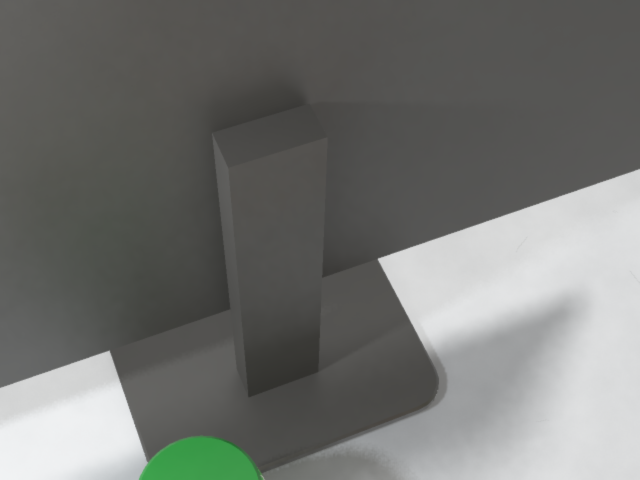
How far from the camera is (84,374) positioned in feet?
2.517

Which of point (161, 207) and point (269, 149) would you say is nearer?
point (269, 149)

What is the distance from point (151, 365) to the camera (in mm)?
761

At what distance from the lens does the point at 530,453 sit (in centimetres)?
73.9

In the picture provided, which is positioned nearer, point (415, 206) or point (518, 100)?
point (518, 100)

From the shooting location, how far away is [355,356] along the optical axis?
0.769 metres

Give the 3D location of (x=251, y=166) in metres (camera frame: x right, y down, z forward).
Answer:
(-0.035, -0.038, 0.531)

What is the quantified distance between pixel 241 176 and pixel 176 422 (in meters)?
0.267

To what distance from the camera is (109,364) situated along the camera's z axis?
772 mm

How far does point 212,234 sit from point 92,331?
10.4 centimetres

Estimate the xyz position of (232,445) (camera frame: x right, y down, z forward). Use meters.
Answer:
(-0.052, 0.123, 0.615)

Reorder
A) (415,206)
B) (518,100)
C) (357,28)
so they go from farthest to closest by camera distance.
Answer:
(415,206) → (518,100) → (357,28)

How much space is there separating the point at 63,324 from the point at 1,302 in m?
0.052

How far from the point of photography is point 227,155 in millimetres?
529

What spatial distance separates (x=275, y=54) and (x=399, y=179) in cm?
16.3

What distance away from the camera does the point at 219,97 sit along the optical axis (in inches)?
20.48

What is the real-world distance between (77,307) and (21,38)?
219 millimetres

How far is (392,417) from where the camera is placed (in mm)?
742

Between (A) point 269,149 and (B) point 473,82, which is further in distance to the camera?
(B) point 473,82

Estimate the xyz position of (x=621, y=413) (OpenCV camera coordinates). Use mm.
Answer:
(222, 128, 758)

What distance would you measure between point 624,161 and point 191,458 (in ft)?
1.234

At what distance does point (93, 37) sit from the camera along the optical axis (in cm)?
45.6

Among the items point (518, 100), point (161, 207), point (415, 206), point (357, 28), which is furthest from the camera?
point (415, 206)
